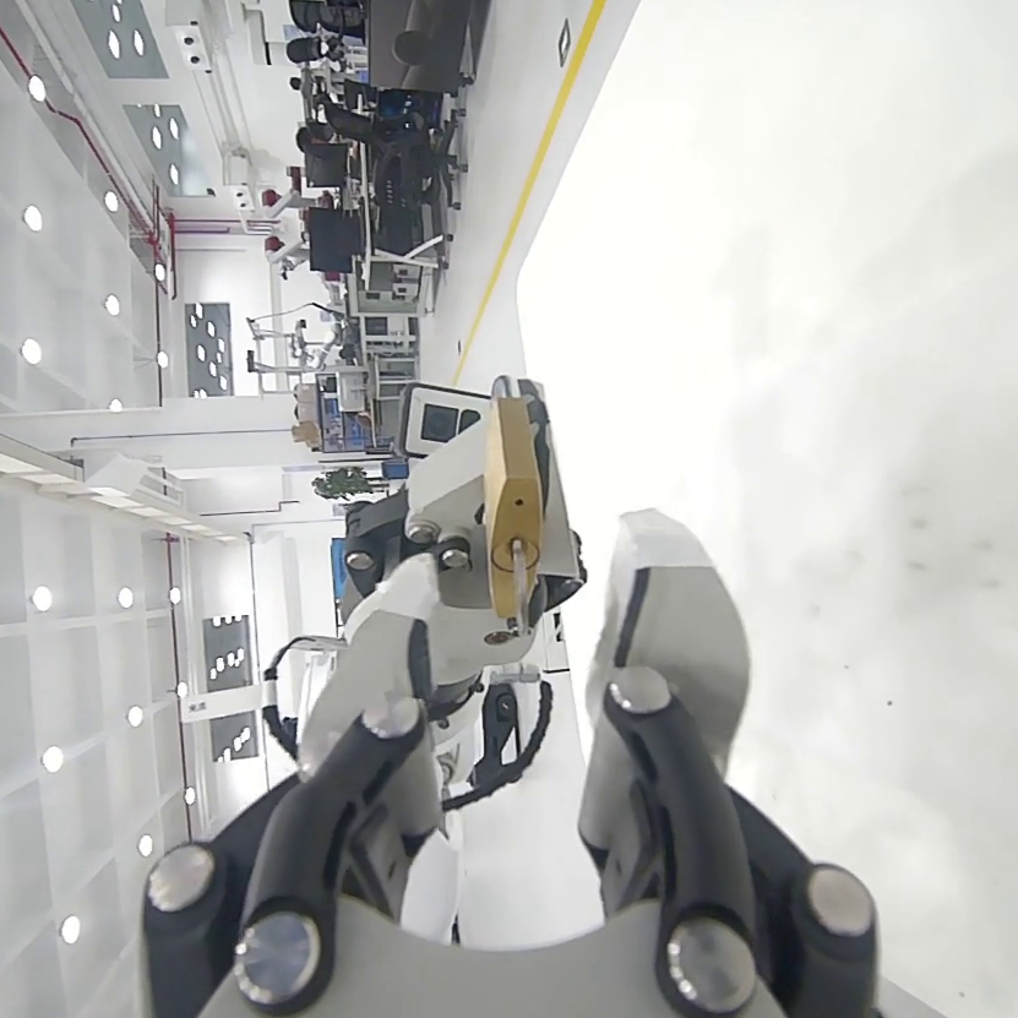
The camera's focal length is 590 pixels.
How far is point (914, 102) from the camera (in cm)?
21.3
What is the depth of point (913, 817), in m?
0.247
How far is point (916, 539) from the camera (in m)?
0.235
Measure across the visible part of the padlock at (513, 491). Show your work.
True size: about 5.7 cm
Opposite edges: (513, 397), (513, 621)
Apparent size = 621 - 397 = 224 px
